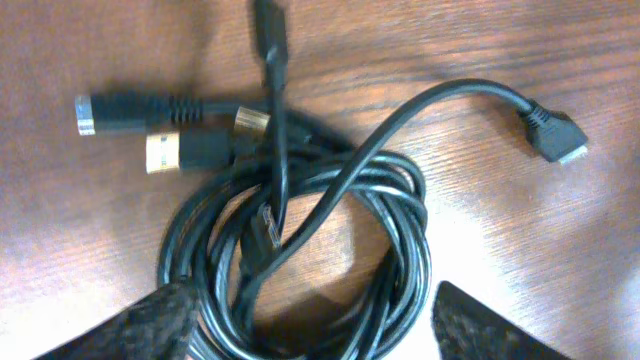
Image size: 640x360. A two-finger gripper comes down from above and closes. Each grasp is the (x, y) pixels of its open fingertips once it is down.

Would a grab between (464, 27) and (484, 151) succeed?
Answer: Yes

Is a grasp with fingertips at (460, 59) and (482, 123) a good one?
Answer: Yes

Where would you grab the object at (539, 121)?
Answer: [[477, 122], [491, 63]]

